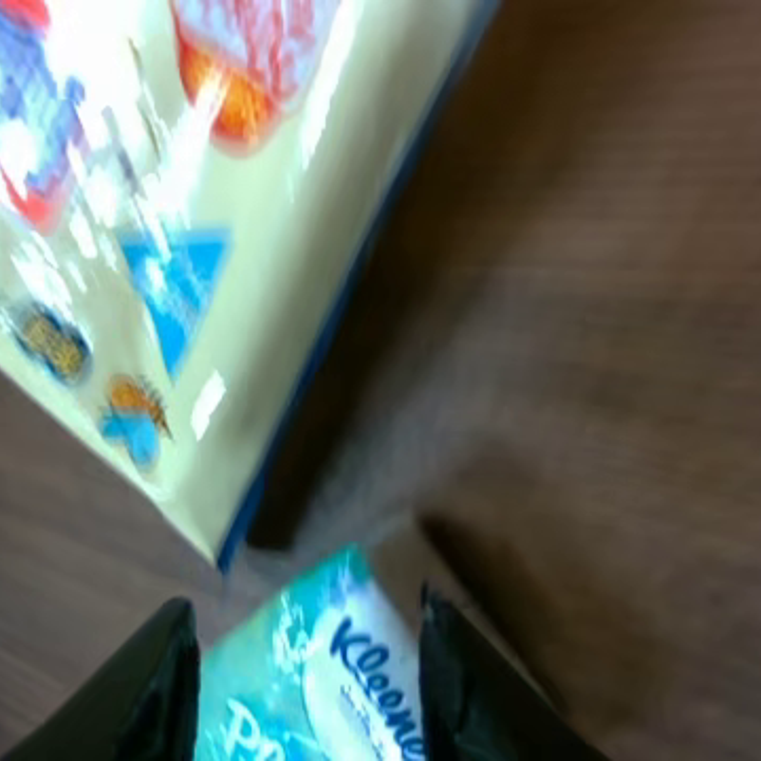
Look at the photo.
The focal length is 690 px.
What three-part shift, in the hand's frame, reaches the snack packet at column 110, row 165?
1.5 in left, 2.1 in up and 2.5 in forward.
